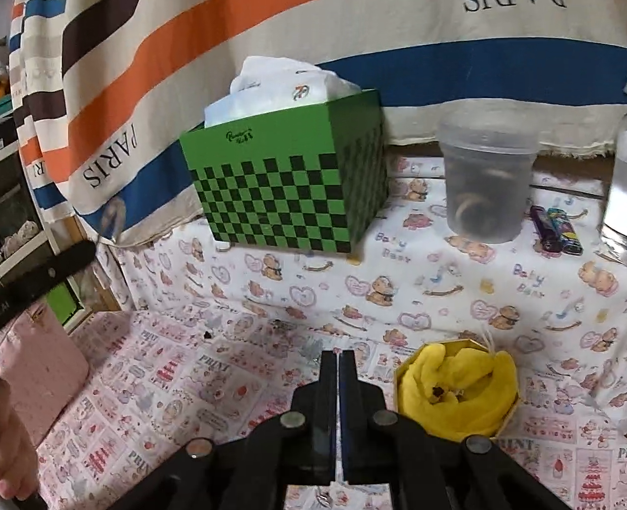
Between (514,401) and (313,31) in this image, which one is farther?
(313,31)

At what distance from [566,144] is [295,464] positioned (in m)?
0.32

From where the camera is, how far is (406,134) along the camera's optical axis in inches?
12.02

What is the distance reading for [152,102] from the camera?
0.30m

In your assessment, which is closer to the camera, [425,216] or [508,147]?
[508,147]

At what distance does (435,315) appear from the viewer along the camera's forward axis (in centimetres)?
28.7

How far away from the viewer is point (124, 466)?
0.23m

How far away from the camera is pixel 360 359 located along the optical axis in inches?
13.01

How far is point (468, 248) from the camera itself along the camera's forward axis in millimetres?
241

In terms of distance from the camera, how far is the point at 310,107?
0.669 ft

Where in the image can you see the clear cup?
[485,185]

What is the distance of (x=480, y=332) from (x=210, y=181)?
0.32 meters

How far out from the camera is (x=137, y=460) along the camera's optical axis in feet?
0.79

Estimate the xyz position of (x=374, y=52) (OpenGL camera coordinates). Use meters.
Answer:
(0.057, 0.211, -0.256)

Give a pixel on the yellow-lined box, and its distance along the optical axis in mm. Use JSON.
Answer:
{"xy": [455, 392], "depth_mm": 249}

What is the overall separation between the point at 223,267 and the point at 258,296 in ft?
0.21

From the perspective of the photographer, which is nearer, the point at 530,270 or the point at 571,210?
the point at 530,270

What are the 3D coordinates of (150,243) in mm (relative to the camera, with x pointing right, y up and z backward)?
(-285, 25, -472)

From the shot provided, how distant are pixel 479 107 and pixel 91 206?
1.811ft
